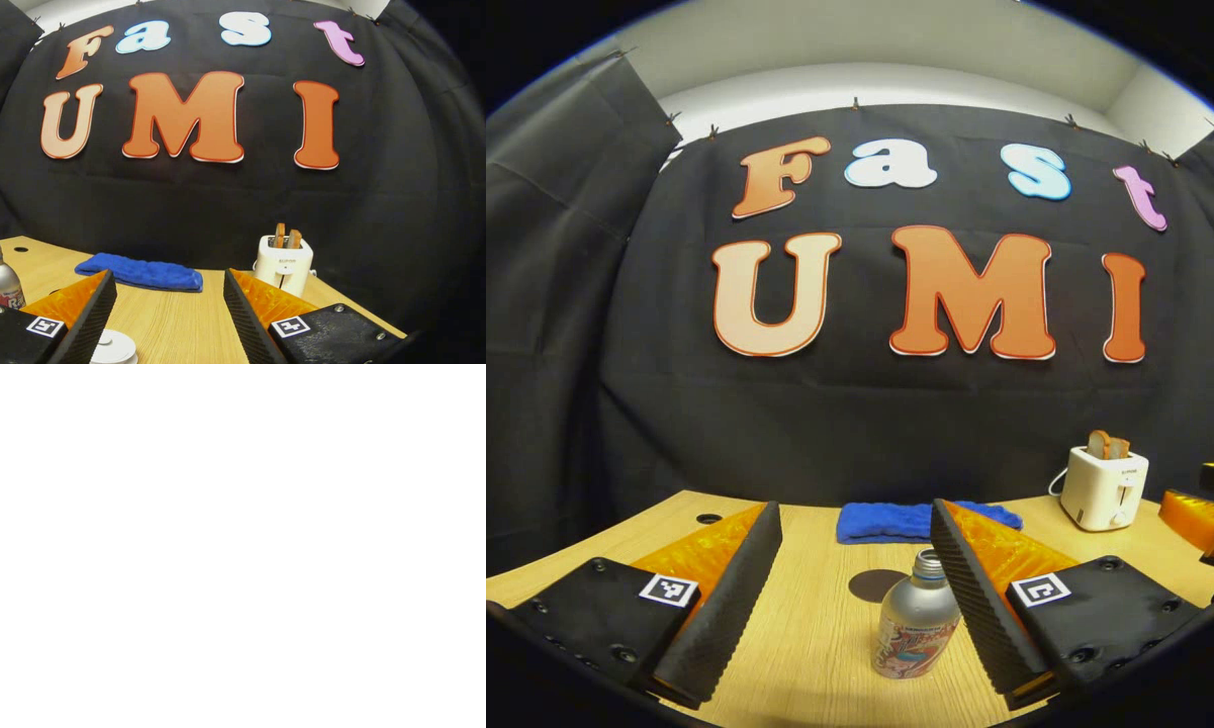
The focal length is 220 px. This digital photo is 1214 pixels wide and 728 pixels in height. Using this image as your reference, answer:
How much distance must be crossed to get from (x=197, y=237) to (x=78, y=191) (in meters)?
0.46

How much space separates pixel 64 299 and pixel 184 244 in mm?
587

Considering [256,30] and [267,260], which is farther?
[256,30]

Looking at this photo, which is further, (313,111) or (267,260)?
(313,111)

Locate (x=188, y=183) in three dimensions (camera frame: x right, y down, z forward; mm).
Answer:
(-158, 5, 620)

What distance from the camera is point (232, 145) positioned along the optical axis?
2.002ft

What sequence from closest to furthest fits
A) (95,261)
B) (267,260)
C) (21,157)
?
(267,260), (95,261), (21,157)

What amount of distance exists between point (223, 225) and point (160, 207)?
0.20 meters

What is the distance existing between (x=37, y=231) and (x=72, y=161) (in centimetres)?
39.8

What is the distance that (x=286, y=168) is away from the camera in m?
0.61

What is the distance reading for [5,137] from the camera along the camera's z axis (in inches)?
21.50

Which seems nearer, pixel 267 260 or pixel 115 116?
pixel 267 260

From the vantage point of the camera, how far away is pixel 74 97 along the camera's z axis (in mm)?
595

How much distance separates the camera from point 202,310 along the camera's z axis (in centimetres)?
40.2

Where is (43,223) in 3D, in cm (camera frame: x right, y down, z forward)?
(-75.9, 19.9, 56.2)

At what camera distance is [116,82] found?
60.4 cm

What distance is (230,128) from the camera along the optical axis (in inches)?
23.96

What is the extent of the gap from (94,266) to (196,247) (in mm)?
321

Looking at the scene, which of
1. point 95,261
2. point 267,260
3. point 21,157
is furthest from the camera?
point 21,157

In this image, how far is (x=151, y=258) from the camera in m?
0.62

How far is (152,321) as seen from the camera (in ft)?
1.05

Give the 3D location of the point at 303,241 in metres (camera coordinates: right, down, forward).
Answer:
(0.159, 0.162, 0.511)

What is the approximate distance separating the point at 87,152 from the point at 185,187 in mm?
379
